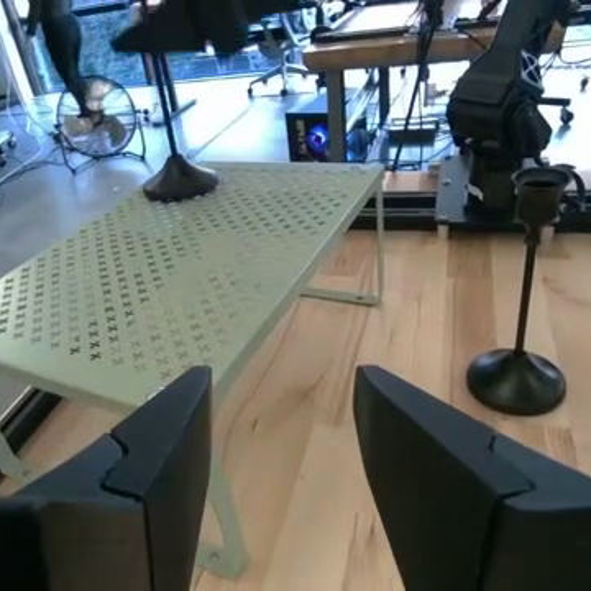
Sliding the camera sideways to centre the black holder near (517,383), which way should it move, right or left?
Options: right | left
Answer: right
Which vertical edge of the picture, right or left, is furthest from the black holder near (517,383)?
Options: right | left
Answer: left
